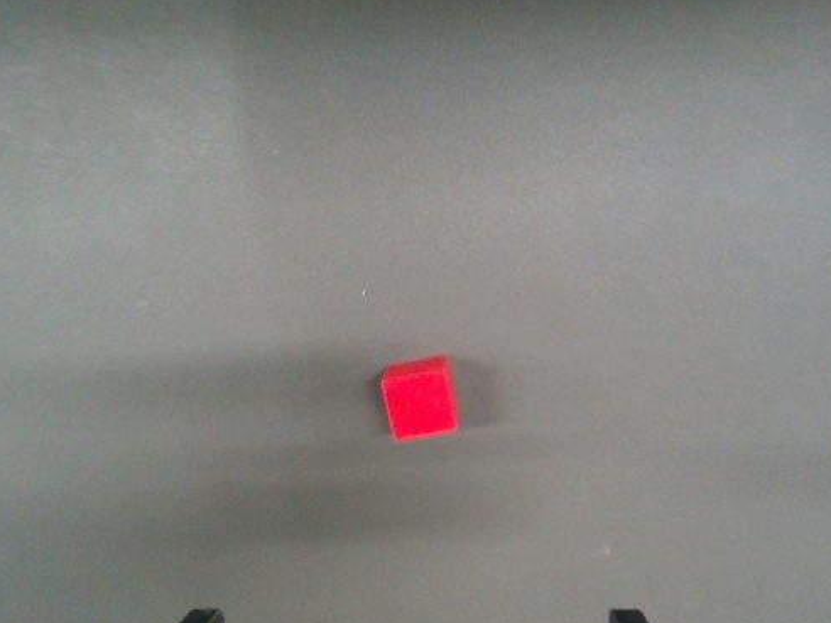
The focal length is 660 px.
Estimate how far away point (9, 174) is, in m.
0.36
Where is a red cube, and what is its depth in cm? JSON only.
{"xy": [418, 387], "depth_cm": 35.6}
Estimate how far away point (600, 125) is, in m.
0.35
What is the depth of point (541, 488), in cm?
40.5
